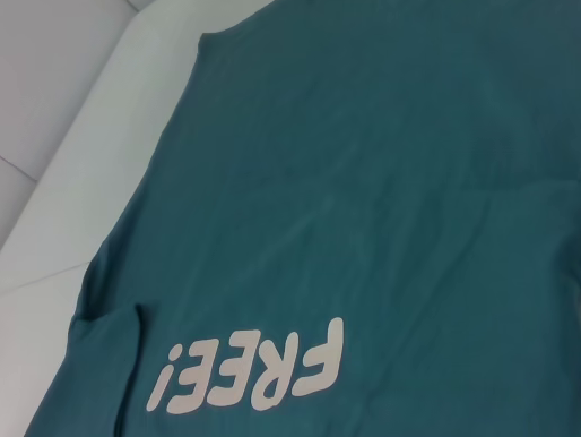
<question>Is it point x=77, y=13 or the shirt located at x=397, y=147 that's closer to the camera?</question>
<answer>The shirt located at x=397, y=147</answer>
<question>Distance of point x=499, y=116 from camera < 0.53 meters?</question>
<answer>Yes</answer>
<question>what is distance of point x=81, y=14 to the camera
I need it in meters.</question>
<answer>1.178 meters</answer>
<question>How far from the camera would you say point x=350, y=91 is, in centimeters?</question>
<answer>56.5 centimeters</answer>
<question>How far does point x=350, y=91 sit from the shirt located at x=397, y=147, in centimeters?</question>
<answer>11.0 centimeters</answer>
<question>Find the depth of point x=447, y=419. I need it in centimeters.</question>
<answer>31.9 centimeters</answer>
